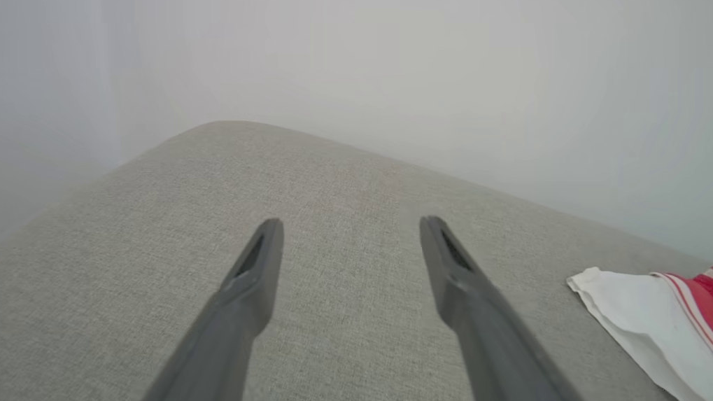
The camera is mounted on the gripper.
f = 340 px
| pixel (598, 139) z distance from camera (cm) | 52.3 |
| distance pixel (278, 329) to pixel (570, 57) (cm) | 51.2 |
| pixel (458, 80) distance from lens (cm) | 49.3 |
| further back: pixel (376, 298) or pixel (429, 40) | pixel (429, 40) |
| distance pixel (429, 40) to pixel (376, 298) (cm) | 38.1 |
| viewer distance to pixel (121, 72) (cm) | 53.8 |
